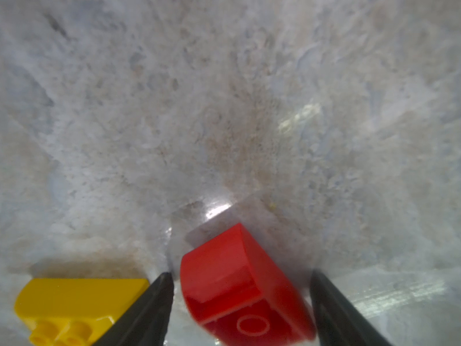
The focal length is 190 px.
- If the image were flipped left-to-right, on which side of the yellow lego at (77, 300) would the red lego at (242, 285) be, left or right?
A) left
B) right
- A) left
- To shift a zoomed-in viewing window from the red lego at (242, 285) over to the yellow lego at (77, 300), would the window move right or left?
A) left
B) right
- A) left
